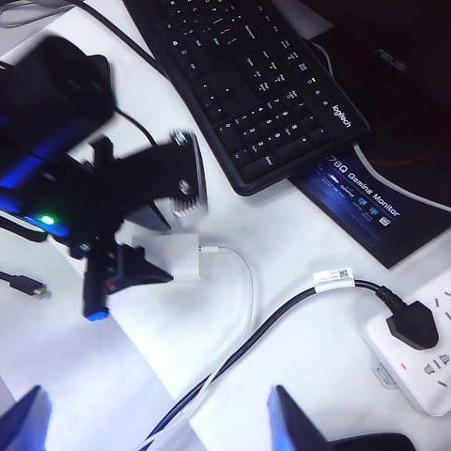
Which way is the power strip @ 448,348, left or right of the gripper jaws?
right
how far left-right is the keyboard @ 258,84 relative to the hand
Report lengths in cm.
right: 6.6
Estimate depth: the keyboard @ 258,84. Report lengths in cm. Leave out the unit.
47.3
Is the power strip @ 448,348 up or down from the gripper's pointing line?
down
